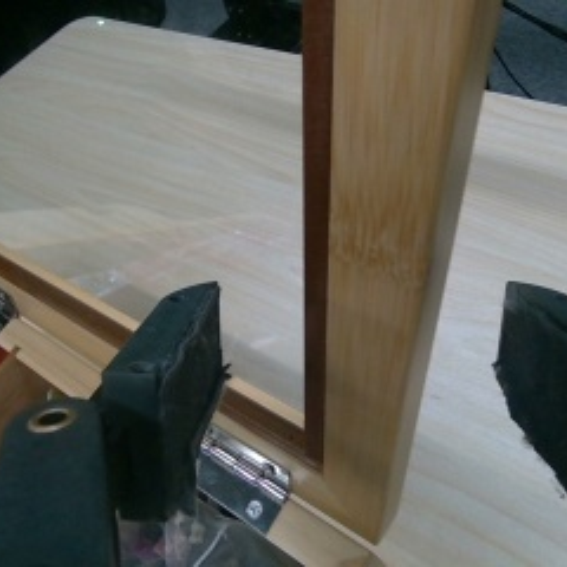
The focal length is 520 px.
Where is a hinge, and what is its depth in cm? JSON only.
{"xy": [244, 480], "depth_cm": 15.1}
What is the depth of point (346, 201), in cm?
8.1
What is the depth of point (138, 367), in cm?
7.0
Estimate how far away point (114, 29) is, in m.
0.479
